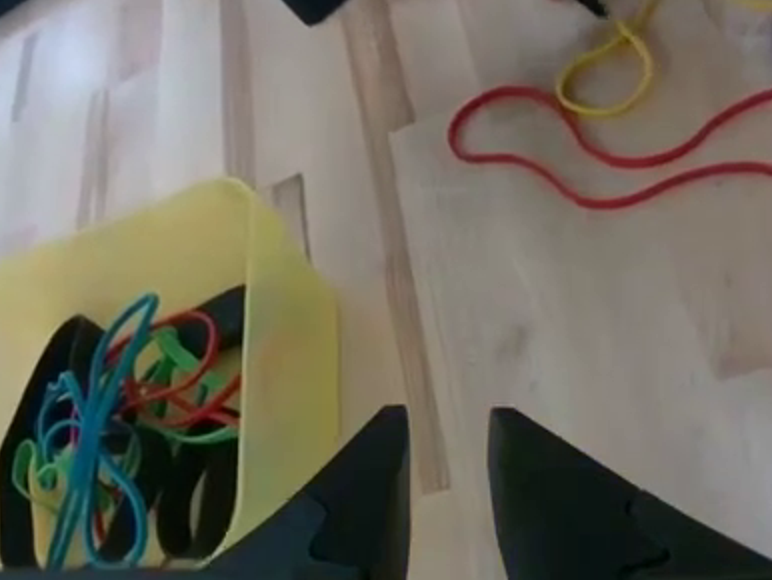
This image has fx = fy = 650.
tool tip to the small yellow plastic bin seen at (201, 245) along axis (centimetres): 14.2
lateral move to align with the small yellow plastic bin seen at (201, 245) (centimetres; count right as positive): -8.2
